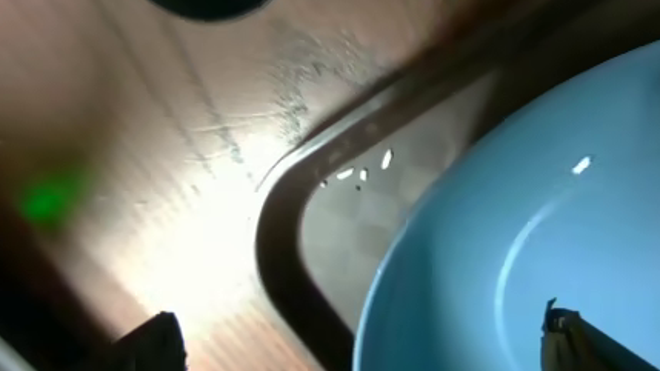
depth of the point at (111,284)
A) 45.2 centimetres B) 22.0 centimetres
B) 22.0 centimetres
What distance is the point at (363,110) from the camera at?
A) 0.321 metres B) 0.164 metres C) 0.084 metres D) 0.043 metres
B) 0.164 metres
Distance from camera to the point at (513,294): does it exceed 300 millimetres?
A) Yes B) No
B) No
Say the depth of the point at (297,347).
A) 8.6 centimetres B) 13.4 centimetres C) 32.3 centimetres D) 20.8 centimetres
D) 20.8 centimetres
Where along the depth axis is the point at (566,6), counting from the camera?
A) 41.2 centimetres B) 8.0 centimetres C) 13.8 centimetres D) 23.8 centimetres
C) 13.8 centimetres
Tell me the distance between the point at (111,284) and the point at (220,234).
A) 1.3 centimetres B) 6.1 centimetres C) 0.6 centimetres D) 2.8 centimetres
B) 6.1 centimetres
